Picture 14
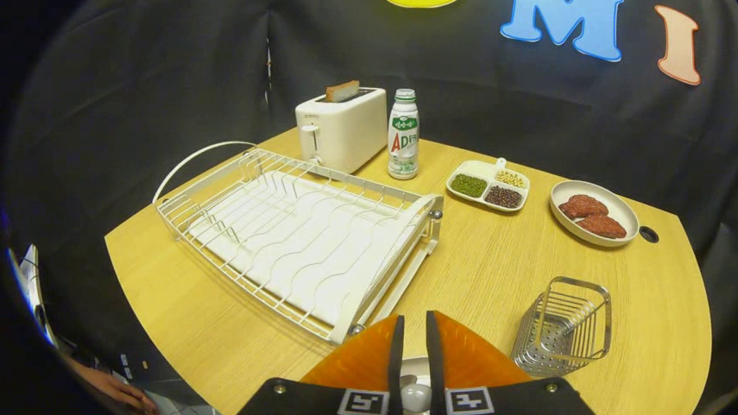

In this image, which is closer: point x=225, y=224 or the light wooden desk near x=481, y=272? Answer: The light wooden desk near x=481, y=272
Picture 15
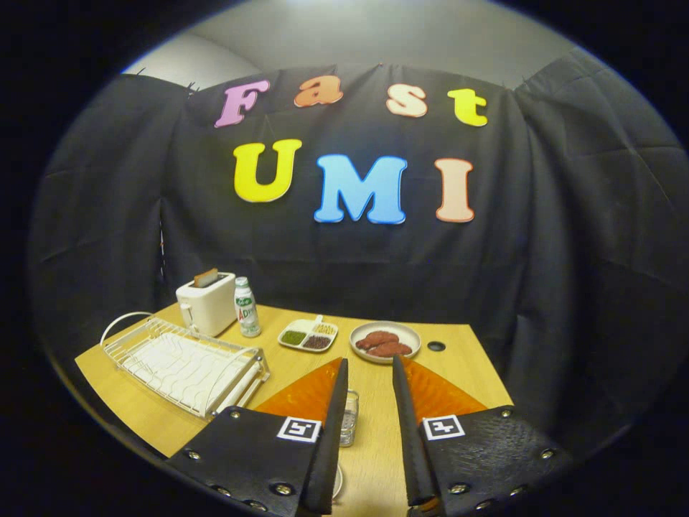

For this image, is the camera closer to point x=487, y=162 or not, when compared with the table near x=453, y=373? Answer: No
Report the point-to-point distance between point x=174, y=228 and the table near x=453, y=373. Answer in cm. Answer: Approx. 132.1 cm
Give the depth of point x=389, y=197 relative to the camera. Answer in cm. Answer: Approx. 86.3 cm
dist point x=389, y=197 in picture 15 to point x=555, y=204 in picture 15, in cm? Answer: Approx. 67.3 cm
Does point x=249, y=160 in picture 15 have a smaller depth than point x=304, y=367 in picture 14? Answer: No
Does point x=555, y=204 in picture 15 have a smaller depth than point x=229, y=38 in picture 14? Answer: Yes
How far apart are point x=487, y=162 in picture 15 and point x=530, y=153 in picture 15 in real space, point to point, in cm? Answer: Approx. 23.4 cm
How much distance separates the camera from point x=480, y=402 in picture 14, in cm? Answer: Approx. 5.7 cm
